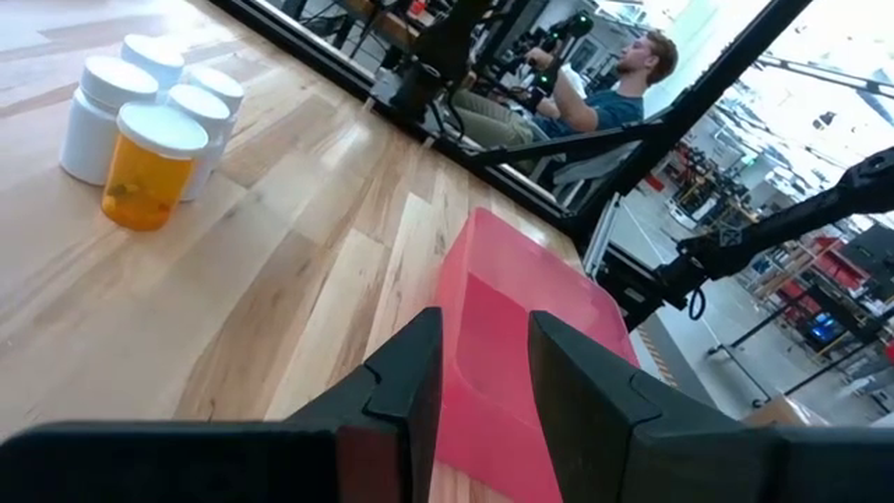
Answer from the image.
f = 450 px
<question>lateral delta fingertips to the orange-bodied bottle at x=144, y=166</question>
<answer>Measured sideways from the fingers, the position of the orange-bodied bottle at x=144, y=166 is 18.4 centimetres to the left.</answer>
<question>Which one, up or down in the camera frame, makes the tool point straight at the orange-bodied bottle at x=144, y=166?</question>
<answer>In this camera frame, the fingers aim at the orange-bodied bottle at x=144, y=166 once they move up.</answer>
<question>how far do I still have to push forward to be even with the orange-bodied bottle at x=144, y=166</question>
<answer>The forward offset of the orange-bodied bottle at x=144, y=166 from the gripper's fingertips along the approach axis is 15.9 centimetres.</answer>
